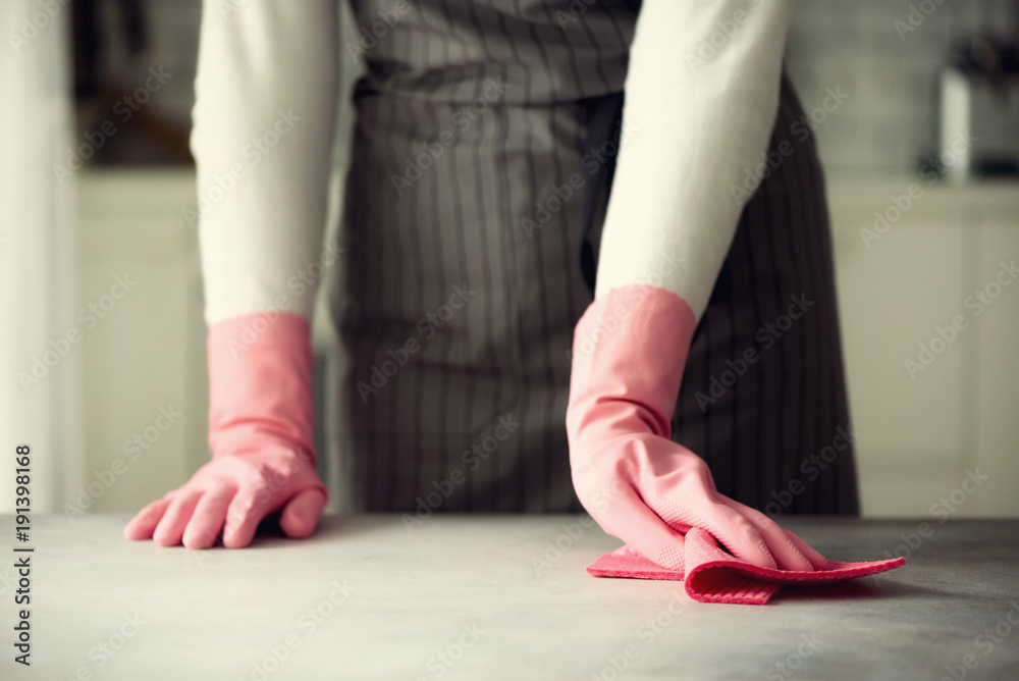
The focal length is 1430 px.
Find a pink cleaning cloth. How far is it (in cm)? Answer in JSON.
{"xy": [728, 573], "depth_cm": 100.2}
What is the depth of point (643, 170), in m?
1.198
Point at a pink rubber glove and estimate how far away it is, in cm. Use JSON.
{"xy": [640, 440], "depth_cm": 109.6}
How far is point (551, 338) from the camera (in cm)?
141.5
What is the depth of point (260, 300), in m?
1.285
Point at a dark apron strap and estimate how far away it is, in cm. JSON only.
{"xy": [602, 177], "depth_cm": 135.1}
